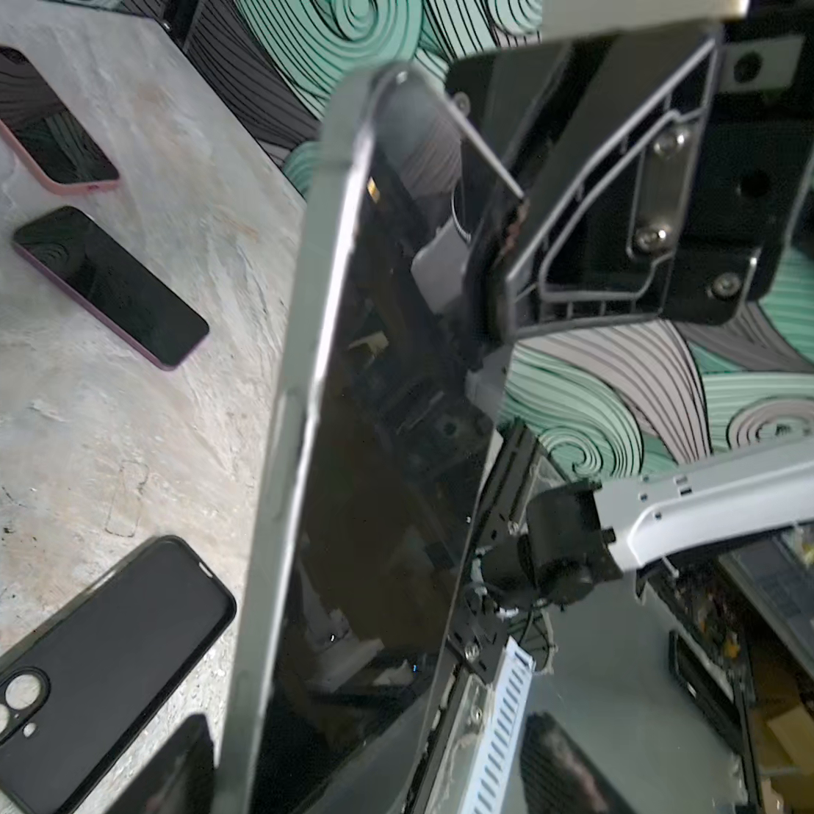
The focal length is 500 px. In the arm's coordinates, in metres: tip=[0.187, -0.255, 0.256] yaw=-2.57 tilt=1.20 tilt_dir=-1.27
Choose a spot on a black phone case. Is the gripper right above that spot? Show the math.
Black phone case: pixel (115, 656)
Spot straight below the gripper: (348, 744)
Offset right in the image ≈ -0.008 m
Offset up in the image ≈ 0.074 m
Image right, in the arm's axes = (cos(yaw), sin(yaw)) = (cos(-2.57), sin(-2.57)) = (-0.841, -0.541)
Image up, in the arm's axes = (-sin(yaw), cos(yaw)) = (0.541, -0.841)
Move = offset right · image right + offset up · image up = -0.008 · (-0.841, -0.541) + 0.074 · (0.541, -0.841) = (0.047, -0.058) m
Target = tip + move = (0.187, -0.255) + (0.047, -0.058) = (0.234, -0.313) m
Length of the move = √(0.047² + (-0.058)²) = 0.075 m
Lined up (within 0.02 m)? 0.075 ≥ 0.02, so no
